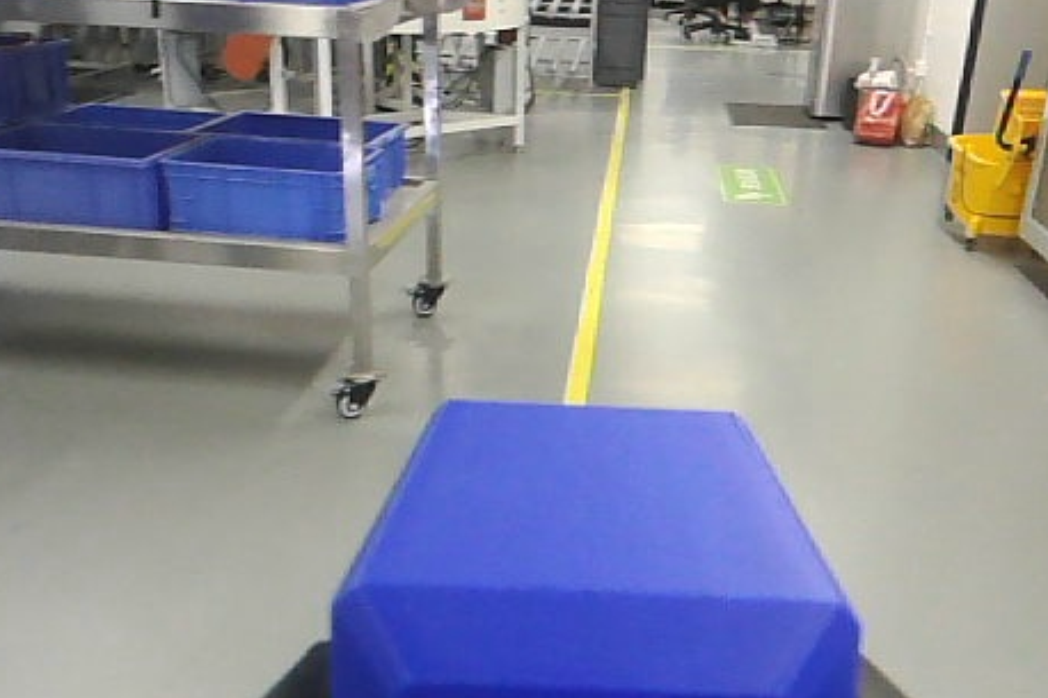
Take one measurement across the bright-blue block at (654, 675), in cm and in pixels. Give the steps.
Actual size: about 4.6 cm
Endpoints: (335, 675), (856, 675)
Apparent size = 856 - 335 = 521 px
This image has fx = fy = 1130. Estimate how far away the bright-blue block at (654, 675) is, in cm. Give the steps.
Distance = focal length * actual size / apparent size = 1130 * 4.6 / 521 = 10.0 cm
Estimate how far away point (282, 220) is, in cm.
251.6
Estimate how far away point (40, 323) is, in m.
3.025
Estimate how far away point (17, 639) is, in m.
1.785
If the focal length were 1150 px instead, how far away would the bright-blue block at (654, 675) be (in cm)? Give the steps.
Distance = focal length * actual size / apparent size = 1150 * 4.6 / 521 = 10.2 cm
